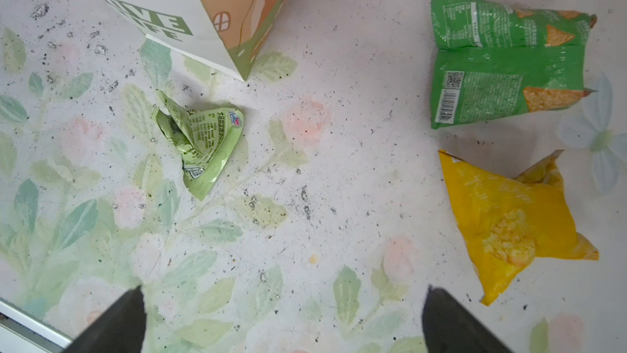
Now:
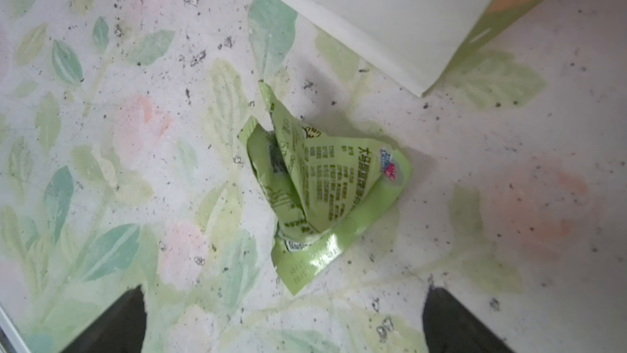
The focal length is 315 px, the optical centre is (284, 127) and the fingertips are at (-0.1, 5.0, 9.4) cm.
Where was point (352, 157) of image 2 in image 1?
[214, 118]
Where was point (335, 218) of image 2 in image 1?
[210, 147]
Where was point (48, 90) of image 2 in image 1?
[0, 131]
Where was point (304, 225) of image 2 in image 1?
[193, 151]
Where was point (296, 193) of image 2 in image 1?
[187, 139]
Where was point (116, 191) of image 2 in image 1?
[73, 183]
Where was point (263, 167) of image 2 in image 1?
[168, 130]
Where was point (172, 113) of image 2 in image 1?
[103, 123]
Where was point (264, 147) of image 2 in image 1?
[166, 121]
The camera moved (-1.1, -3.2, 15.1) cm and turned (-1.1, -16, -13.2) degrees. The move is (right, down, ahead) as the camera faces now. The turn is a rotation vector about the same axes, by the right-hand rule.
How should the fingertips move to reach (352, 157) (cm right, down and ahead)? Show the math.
In image 1: (214, 118)
Lens distortion: small
With the camera's turn undone = (214, 118) rotated by (1.1, 16, 13.2) degrees = (307, 107)
Parallax in y = 107 − 157 = -50 px
Pixels from centre = 107 − 127 = -20 px
Depth = (focal length × move down − pixels from centre × move ahead) ÷ parallax = (315 × (-3.2) − (-20) × 15.1) ÷ (-50) = (-1008 − (-302)) ÷ (-50) = -706 ÷ (-50) = 14.1 cm
Right of the camera = (x − centre x) × depth ÷ focal length = (352 − 284) × 14.1 ÷ 315 = 3.0 cm
Down from the camera = (y − centre y) × depth ÷ focal length = (157 − 127) × 14.1 ÷ 315 = 1.3 cm
Offset = (right, down, depth) − fingertips = (3.0, 1.3, 14.1) − (-0.1, 5.0, 9.4) = (3.1, -3.7, 4.7) cm
Between the fingers? no
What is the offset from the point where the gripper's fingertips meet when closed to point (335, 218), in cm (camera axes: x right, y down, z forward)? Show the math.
In image 1: (210, 147)
Lens distortion: small
With the camera's turn undone = (210, 147) rotated by (1.1, 16, 13.2) degrees = (297, 134)
Parallax in y = 134 − 218 = -84 px
Pixels from centre = 134 − 127 = 7 px
Depth = (focal length × move down − pixels from centre × move ahead) ÷ parallax = (315 × (-3.2) − 7 × 15.1) ÷ (-84) = (-1008 − 105.7) ÷ (-84) = -1113.7 ÷ (-84) = 13.3 cm
Right of the camera ≈ 2.2 cm
Down from the camera ≈ 3.6 cm
Offset = (right, down, depth) − fingertips = (2.2, 3.6, 13.3) − (-0.1, 5.0, 9.4) = (2.3, -1.4, 3.9) cm
Between the fingers? no
